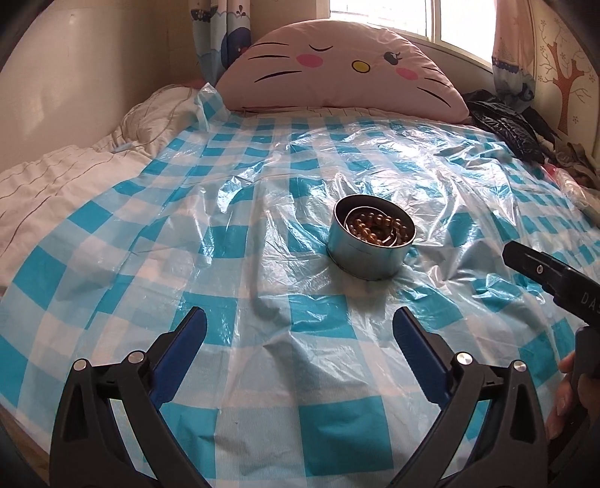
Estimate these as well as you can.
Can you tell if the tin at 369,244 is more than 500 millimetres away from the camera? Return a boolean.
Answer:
false
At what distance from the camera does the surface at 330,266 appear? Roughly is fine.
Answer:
244 millimetres
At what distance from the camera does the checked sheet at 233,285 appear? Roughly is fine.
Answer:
225 millimetres
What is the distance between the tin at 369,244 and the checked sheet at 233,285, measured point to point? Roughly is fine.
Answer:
141 millimetres
